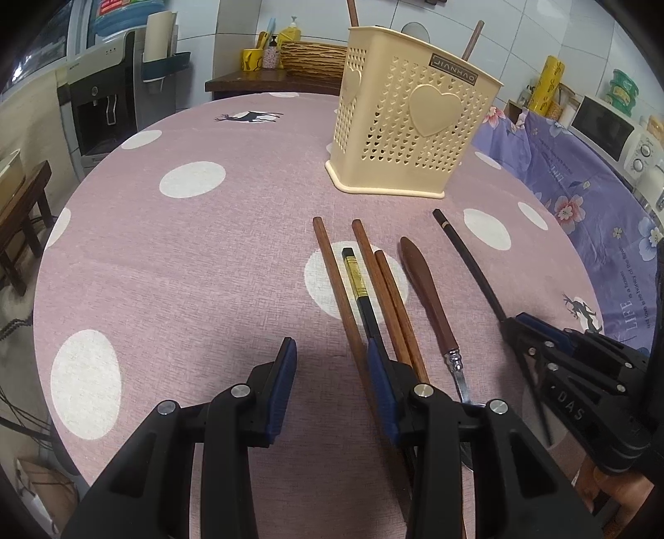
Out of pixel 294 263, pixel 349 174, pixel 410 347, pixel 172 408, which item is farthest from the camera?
pixel 349 174

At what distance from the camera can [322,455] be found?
3.86 inches

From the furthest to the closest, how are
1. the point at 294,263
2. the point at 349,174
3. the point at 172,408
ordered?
the point at 349,174
the point at 294,263
the point at 172,408

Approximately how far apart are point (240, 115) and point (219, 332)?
1.203 feet

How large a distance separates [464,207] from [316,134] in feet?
0.709

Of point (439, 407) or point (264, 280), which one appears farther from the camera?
point (264, 280)

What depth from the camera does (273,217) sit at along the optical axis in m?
0.189

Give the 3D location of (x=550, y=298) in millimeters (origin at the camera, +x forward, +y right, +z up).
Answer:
(199, 234, -21)

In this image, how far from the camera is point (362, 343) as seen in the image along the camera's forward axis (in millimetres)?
136

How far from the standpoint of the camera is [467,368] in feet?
0.454

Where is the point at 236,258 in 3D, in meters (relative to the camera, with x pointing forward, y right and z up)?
(0.158, -0.063, 0.013)

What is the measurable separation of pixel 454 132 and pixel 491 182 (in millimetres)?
222

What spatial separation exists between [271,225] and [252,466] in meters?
0.156

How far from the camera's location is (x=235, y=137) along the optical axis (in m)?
0.273

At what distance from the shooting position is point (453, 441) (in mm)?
51

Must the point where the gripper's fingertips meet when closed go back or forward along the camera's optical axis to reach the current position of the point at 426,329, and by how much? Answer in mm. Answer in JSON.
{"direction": "forward", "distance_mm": 21}

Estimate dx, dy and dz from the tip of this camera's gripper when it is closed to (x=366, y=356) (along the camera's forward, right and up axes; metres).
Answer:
(0.003, 0.018, -0.007)

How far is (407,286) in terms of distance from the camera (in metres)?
0.170

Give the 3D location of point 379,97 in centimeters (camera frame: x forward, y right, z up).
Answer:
(15.4, 3.5, 13.6)

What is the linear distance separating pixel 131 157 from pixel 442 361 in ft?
1.294

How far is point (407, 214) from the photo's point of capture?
0.733 ft

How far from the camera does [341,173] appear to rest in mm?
222

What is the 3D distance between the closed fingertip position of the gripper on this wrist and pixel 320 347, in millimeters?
7

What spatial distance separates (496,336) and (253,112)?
45.4cm

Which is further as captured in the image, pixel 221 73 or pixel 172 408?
pixel 221 73

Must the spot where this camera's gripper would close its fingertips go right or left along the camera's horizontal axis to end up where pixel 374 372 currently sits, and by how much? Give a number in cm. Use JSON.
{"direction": "right", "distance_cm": 1.7}

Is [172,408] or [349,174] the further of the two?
[349,174]
